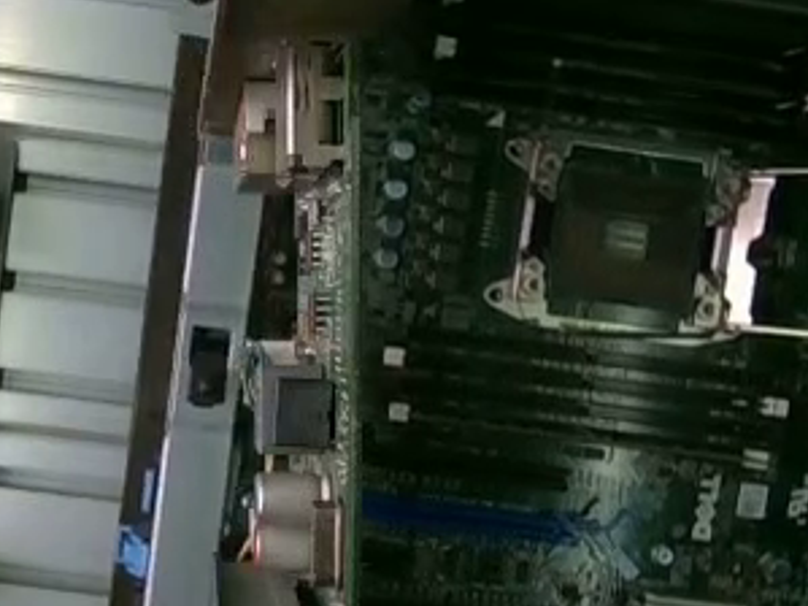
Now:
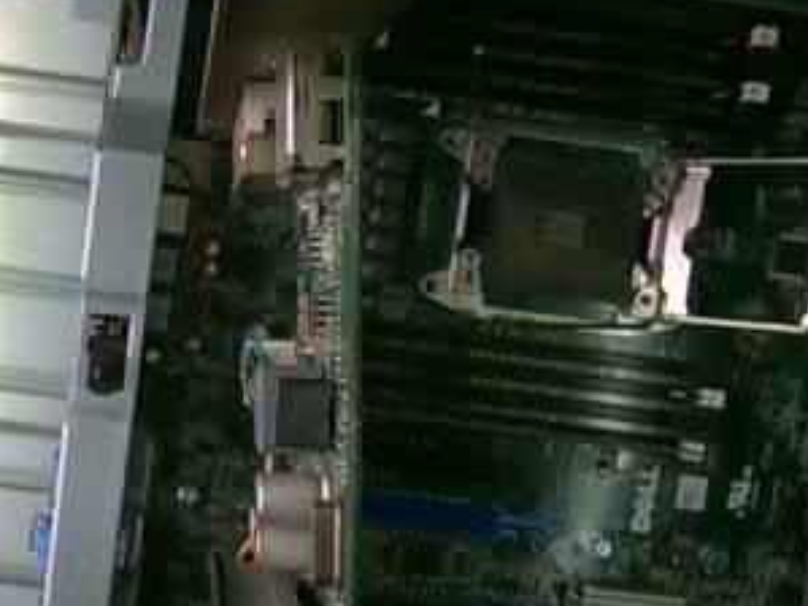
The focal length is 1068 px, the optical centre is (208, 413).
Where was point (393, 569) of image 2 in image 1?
[455, 576]
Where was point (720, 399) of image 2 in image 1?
[783, 407]
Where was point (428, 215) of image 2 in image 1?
[492, 224]
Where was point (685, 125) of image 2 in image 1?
[748, 135]
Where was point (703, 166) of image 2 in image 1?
[768, 176]
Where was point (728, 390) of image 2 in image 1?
[791, 399]
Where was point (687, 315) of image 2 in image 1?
[751, 324]
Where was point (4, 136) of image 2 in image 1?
[67, 145]
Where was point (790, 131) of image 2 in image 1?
out of view
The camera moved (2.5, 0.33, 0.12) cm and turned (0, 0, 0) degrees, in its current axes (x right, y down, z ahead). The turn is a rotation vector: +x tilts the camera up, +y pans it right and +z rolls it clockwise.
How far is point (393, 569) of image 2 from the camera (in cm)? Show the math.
Match in image 1: (455, 576)
Lens distortion: small
Without the rotation = (455, 576) rotated by (0, 0, 0) degrees = (455, 576)
Disparity in x = 455 - 393 = 62 px
Pixels from centre = 455 - 208 = 247 px
Depth = (focal length × move right - pixels from centre × move ahead) / disparity = (1068 × 2.5 - 247 × 0.12) / 62 = (2670 - 29.64) / 62 = 2640.36 / 62 = 42.6 cm
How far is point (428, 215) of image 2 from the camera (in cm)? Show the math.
Match in image 1: (492, 224)
Lens distortion: small
Without the rotation = (492, 224) rotated by (0, 0, 0) degrees = (492, 224)
Disparity in x = 492 - 428 = 64 px
Pixels from centre = 492 - 208 = 284 px
Depth = (focal length × move right - pixels from centre × move ahead) / disparity = (1068 × 2.5 - 284 × 0.12) / 64 = (2670 - 34.08) / 64 = 2635.92 / 64 = 41.2 cm
